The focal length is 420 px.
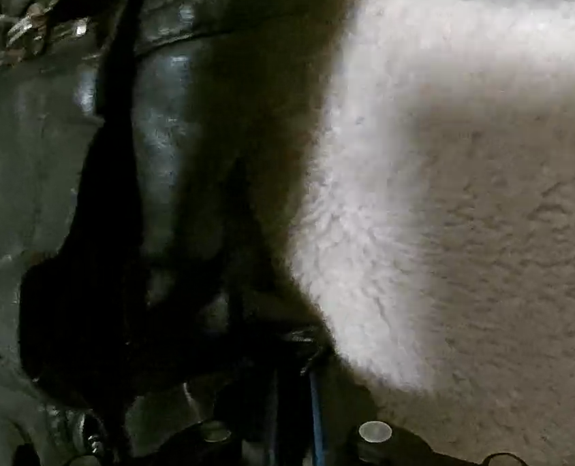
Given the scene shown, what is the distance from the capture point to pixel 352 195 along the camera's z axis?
0.088 metres

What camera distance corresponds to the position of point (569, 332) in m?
0.066

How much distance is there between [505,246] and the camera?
0.072m

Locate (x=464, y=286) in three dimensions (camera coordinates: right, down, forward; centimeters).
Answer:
(3.5, 1.1, 7.7)

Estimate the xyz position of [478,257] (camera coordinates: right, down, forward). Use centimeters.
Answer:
(3.7, 0.5, 7.5)

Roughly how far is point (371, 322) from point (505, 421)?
0.126ft

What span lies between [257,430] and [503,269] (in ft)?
0.195

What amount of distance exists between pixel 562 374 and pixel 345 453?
1.84 inches

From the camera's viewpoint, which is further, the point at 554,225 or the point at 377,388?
the point at 377,388

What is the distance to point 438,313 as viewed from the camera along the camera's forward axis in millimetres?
81

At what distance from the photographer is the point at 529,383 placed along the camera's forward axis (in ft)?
0.234

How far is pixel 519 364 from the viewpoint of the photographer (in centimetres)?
7.2

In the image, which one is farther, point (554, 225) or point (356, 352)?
point (356, 352)

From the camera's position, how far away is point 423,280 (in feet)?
0.270

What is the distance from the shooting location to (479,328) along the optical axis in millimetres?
77

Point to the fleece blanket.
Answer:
(573, 18)
